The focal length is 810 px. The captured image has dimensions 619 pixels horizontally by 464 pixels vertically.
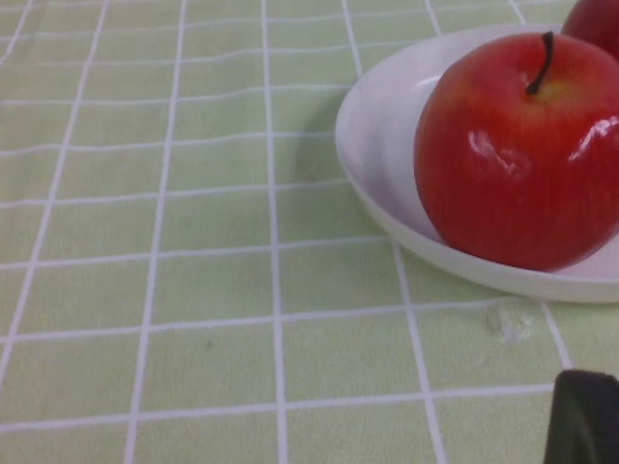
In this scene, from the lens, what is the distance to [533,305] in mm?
295

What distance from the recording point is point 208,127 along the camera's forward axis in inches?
15.80

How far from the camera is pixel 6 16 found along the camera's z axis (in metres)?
0.509

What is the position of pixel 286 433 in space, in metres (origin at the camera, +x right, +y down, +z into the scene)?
(-0.007, 0.065, 0.260)

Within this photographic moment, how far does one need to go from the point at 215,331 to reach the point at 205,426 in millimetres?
42

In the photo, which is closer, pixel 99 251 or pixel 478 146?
pixel 478 146

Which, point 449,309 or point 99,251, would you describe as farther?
point 99,251

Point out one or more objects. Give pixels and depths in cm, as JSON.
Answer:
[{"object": "white plate", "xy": [390, 154], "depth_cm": 36.9}]

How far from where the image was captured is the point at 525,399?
265 mm

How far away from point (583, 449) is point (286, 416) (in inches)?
7.07

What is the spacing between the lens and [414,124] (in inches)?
15.23

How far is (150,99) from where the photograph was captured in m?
0.425

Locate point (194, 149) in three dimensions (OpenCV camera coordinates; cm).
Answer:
(-5.4, -3.9, 38.8)

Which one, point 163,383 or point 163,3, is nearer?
point 163,383

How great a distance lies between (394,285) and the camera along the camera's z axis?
1.012 feet

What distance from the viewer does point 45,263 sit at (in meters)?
0.330

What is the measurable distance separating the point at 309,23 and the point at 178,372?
265 mm

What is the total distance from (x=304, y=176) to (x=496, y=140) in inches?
4.67
